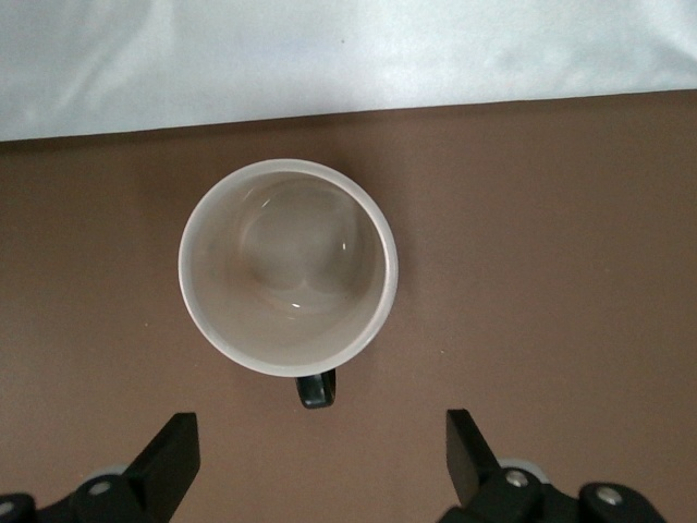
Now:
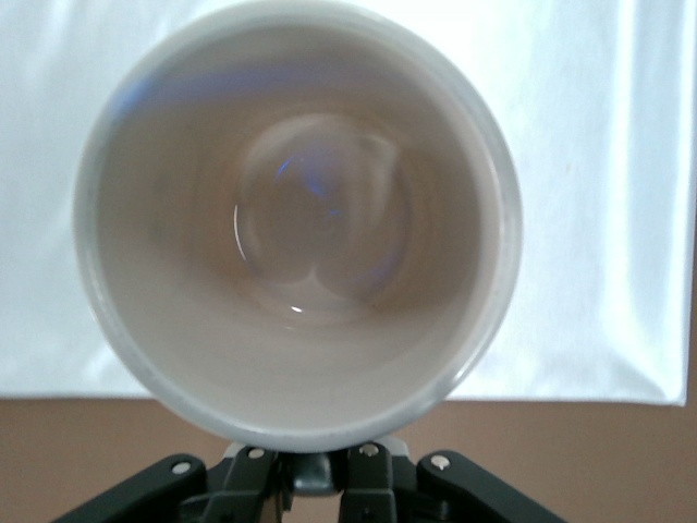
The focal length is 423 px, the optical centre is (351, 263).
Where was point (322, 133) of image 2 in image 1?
out of view
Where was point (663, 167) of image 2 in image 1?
out of view
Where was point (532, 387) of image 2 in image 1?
[562, 81]
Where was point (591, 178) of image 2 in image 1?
out of view
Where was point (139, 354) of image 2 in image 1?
moved
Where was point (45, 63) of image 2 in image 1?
out of view
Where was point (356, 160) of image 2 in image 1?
out of view
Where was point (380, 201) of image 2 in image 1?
out of view
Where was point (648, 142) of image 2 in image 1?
out of view
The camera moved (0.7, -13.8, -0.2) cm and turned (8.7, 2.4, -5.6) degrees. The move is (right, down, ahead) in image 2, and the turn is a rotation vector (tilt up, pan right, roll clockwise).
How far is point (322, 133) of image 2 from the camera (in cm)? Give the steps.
In image 1: out of view, so can't triangulate
Depth ≈ 16.8 cm
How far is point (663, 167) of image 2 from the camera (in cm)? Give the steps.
In image 1: out of view, so can't triangulate
Depth ≈ 27.2 cm
